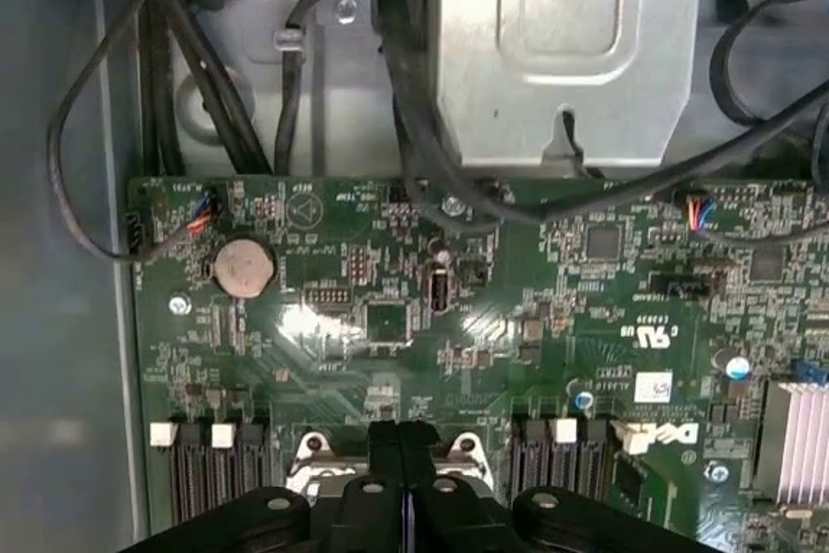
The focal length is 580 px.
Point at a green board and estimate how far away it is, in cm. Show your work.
Location: (608, 306)
Endpoints: (134, 290), (762, 387)
Apparent size = sqrt((762 - 134)^2 + (387 - 290)^2) = 635 px
Real size ≈ 22.8 cm
Depth = focal length * real size / apparent size = 580 * 22.8 / 635 = 20.8 cm
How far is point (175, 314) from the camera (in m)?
0.201
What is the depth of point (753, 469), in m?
0.211
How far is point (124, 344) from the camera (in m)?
0.198
